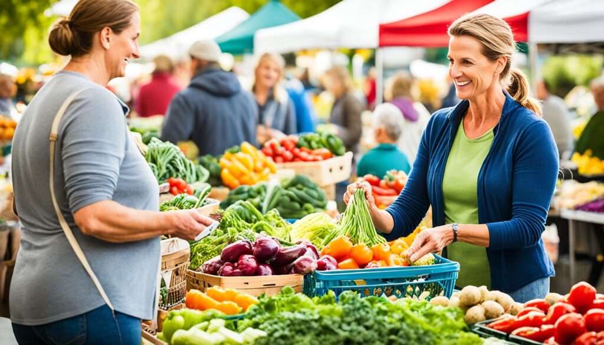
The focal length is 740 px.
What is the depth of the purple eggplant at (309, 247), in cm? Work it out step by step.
Edge pixels: (298, 241), (319, 258)
Real span ≈ 12.8 cm
Span in pixels = √((319 − 298)² + (258 − 241)²) = 27 px
Depth = focal length × real span ÷ span in pixels = 740 × 12.8 ÷ 27 = 350.8 cm
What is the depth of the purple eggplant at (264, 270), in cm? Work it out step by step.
Edge pixels: (254, 274), (274, 274)
Real span ≈ 8.6 cm
Span in pixels = 274 − 254 = 20 px
Depth = focal length × real span ÷ span in pixels = 740 × 8.6 ÷ 20 = 318.2 cm
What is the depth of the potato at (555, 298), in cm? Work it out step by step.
Edge pixels: (547, 302), (563, 295)
Real span ≈ 7.2 cm
Span in pixels = √((563 − 547)² + (302 − 295)²) = 17 px
Depth = focal length × real span ÷ span in pixels = 740 × 7.2 ÷ 17 = 313.4 cm
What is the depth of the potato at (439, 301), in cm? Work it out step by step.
Edge pixels: (430, 300), (449, 302)
Real span ≈ 7.8 cm
Span in pixels = √((449 − 430)² + (302 − 300)²) = 19 px
Depth = focal length × real span ÷ span in pixels = 740 × 7.8 ÷ 19 = 303.8 cm
